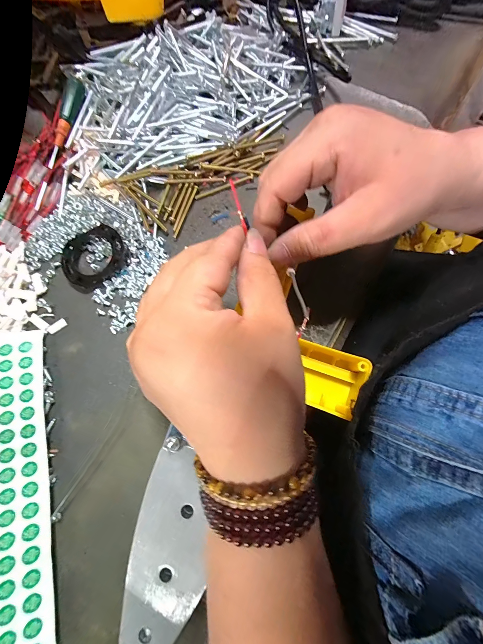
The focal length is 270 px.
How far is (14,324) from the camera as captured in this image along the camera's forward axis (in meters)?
0.223

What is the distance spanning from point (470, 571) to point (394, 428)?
5.5cm

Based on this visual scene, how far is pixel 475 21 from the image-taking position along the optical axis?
0.295 meters

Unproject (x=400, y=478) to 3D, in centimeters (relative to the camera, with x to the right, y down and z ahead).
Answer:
(8.0, 7.9, 13.4)

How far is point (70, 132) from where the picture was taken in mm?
268

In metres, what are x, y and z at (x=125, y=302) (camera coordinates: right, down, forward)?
(-0.099, -0.017, 0.227)

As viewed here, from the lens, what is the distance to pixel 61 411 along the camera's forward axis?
0.684 ft

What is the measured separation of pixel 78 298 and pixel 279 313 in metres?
0.201

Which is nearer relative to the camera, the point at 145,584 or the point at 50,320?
the point at 145,584

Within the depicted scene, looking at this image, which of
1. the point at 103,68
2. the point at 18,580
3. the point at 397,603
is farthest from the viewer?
the point at 103,68

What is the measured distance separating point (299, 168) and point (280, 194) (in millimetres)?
15

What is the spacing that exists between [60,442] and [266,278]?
203mm

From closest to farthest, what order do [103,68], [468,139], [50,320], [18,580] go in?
1. [468,139]
2. [18,580]
3. [50,320]
4. [103,68]

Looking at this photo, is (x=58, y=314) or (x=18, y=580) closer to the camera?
(x=18, y=580)

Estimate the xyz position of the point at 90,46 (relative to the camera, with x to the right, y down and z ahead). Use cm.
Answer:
(-16.1, -29.4, 28.5)

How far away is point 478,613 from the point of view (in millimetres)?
94

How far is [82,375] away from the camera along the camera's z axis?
216 millimetres

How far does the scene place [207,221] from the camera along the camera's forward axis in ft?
0.778

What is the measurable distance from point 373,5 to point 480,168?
312 mm

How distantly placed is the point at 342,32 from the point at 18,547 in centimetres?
55.5

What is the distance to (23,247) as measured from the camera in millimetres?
245

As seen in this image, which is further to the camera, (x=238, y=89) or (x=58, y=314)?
(x=238, y=89)

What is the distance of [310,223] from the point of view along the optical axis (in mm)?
150
